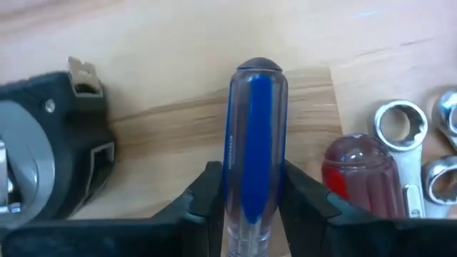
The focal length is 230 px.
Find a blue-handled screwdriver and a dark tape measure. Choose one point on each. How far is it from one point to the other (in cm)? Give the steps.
Blue-handled screwdriver: at (258, 100), depth ~ 7.2 cm
Dark tape measure: at (58, 145), depth ~ 6.1 cm
Offset in the image plane ~ 5.6 cm
Depth offset = 7.2 - 6.1 = 1.1 cm
Distance = sqrt(offset in the image plane**2 + depth offset**2) = sqrt(5.6**2 + 1.1**2) = 5.7 cm
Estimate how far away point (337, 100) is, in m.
0.080
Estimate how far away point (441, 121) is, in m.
0.078
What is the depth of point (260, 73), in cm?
7.2
